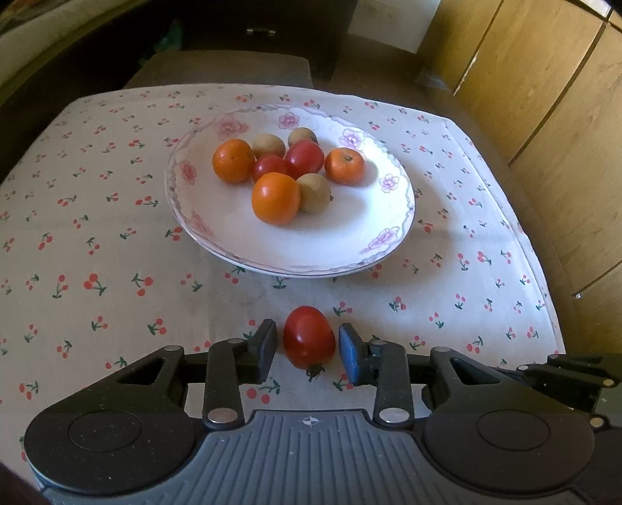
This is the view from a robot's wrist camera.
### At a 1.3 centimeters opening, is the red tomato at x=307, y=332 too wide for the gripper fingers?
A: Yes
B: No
A

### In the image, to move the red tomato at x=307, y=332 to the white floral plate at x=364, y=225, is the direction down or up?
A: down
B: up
B

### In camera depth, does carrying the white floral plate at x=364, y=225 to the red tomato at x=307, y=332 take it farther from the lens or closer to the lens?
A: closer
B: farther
A

